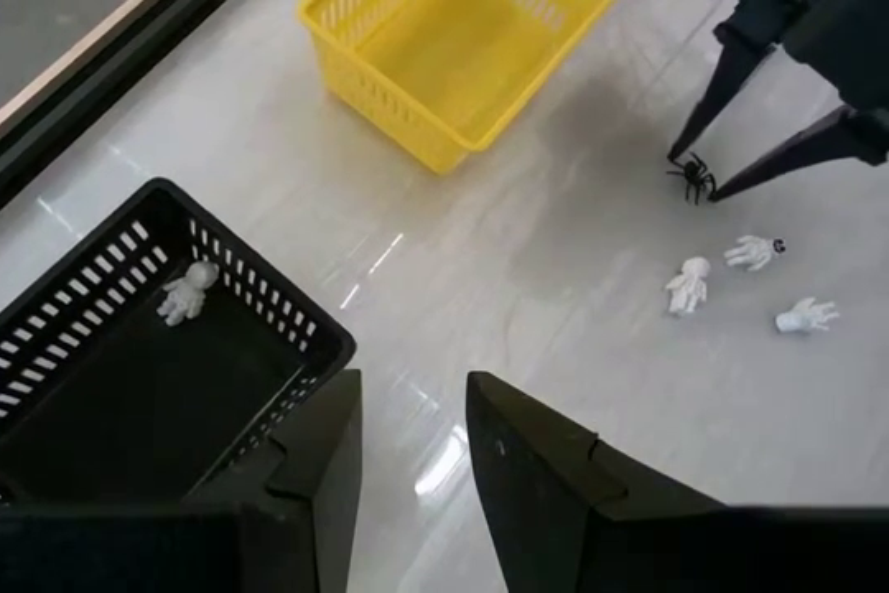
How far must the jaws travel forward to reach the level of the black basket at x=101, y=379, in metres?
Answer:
0.124m
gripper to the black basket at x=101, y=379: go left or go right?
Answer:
Left
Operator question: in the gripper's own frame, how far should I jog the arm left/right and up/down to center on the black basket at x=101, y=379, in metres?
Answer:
0.135m left, then 0.063m down
